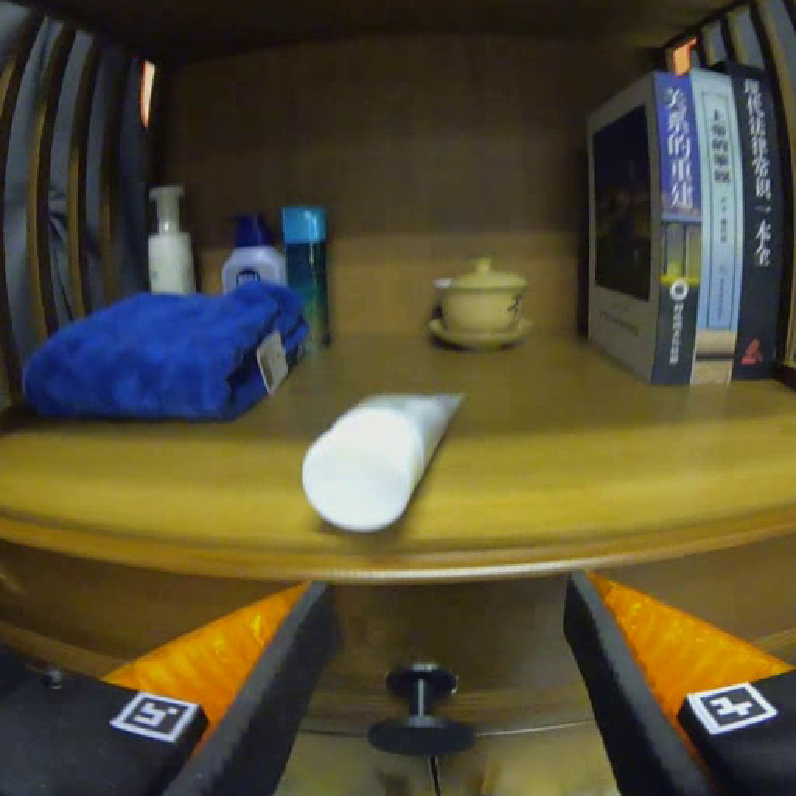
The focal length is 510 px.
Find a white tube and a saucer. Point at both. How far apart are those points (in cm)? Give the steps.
White tube: pixel (369, 456), depth ≈ 17.6 cm
Saucer: pixel (473, 339), depth ≈ 45.9 cm
Gap in the image plane ≈ 9.3 cm
Depth gap = 45.9 - 17.6 = 28.3 cm
Total distance = sqrt(gap in the image plane^2 + depth gap^2) = sqrt(9.3^2 + 28.3^2) = 29.8 cm
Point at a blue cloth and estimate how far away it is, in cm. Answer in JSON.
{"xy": [156, 358], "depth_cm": 28.2}
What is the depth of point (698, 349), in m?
0.348
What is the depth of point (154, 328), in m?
0.319
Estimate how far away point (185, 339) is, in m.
0.299
